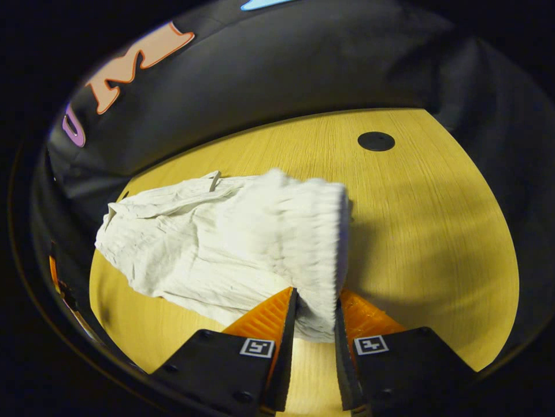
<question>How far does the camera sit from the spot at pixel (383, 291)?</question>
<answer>Approximately 114 millimetres.</answer>
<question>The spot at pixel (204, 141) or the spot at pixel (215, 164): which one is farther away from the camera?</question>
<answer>The spot at pixel (204, 141), I'd say.</answer>
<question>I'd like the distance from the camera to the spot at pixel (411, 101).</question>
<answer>Its depth is about 237 millimetres.</answer>
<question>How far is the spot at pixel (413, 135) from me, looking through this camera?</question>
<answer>Depth: 209 millimetres.</answer>
